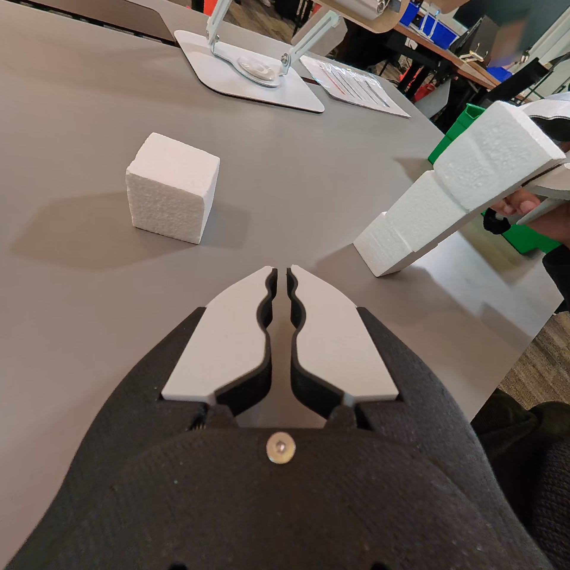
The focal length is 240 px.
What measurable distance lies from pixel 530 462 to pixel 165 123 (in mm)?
498

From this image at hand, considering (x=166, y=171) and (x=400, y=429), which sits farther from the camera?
(x=166, y=171)

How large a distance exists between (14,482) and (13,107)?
0.879ft

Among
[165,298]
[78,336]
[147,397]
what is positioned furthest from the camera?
[165,298]

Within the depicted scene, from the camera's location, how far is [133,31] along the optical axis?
1.083 ft

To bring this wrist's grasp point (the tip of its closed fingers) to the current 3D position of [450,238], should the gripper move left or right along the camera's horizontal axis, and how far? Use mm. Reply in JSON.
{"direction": "right", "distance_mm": 256}

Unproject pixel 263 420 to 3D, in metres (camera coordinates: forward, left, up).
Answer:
(0.148, 0.013, -0.084)

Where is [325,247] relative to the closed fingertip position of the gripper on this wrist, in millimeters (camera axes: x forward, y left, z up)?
(106, -44, 29)

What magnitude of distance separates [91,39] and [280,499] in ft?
1.52

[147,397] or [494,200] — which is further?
[494,200]

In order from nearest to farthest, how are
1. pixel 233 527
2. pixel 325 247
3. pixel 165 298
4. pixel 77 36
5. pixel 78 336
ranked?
pixel 233 527 → pixel 78 336 → pixel 165 298 → pixel 325 247 → pixel 77 36

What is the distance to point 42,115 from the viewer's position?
0.658 feet

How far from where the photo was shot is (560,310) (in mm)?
1480

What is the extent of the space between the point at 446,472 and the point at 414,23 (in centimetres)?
317.2

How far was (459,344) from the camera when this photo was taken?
25.1 centimetres

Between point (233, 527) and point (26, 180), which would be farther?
point (26, 180)

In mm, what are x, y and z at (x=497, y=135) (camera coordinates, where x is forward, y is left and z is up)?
(150, -133, 94)

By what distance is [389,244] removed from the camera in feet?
0.76

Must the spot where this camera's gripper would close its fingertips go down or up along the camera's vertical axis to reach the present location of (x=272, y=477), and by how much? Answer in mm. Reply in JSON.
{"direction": "down", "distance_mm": 46}

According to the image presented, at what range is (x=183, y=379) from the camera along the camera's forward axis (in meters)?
0.07

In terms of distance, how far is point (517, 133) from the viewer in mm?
143

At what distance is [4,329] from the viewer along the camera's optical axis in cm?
12.4

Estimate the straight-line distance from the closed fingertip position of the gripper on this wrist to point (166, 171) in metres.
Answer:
0.10

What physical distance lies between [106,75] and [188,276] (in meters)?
0.26

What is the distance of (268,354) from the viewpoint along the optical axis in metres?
0.08

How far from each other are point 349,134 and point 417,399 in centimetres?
48.1

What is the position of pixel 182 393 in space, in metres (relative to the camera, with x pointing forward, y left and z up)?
(0.064, 0.028, -0.029)
